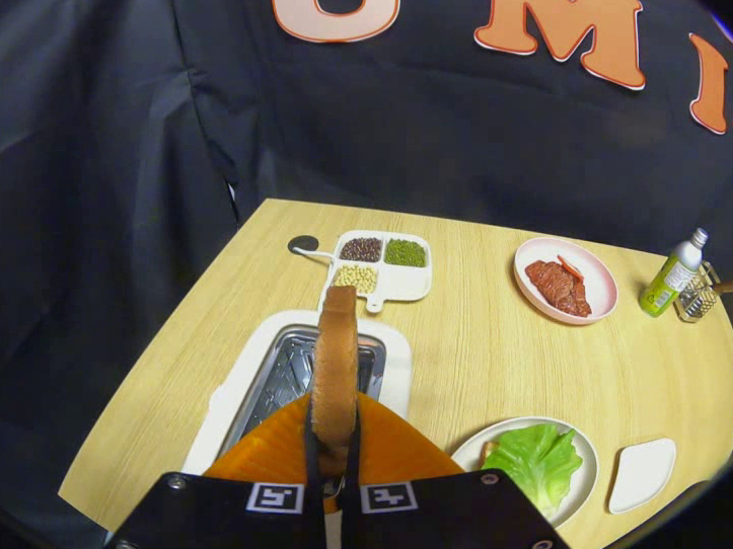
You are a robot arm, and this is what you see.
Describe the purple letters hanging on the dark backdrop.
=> The letters on the dark backdrop are orange, not purple.
Which is farther out, the wooden table at pixel 478,350 or the leafy greens at pixel 537,460?
=> the wooden table
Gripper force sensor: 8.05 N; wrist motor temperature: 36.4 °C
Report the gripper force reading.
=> 8.05 N
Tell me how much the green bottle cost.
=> I can't tell what the bottle cost from a photo.
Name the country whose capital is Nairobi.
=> Kenya
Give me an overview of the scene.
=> A gripper with orange fingers holds a slice of bread above a light wooden table set with food. On the table are a divided tray of beans, a bowl of meat, a plate with lettuce, a green bottle and a white appliance with a metal tray. A dark cloth with large orange letters hangs behind it.
What is the distance between the camera and the bean tray at pixel 381,267? I need it in mm.
=> 518 millimeters
